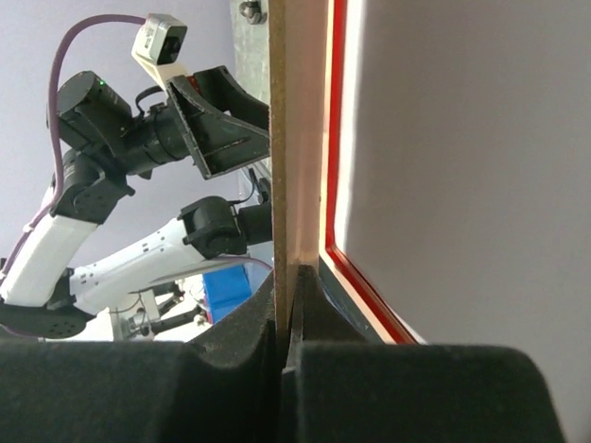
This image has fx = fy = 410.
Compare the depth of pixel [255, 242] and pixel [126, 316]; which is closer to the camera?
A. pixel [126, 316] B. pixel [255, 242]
B
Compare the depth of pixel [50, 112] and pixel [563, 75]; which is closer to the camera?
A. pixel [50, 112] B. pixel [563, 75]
B
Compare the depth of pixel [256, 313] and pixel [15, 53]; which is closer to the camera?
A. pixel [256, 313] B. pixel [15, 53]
A
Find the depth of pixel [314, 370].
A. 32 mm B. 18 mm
A
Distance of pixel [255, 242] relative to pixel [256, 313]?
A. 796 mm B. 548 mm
B
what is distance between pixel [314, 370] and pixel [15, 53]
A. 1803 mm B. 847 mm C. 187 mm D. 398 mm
B
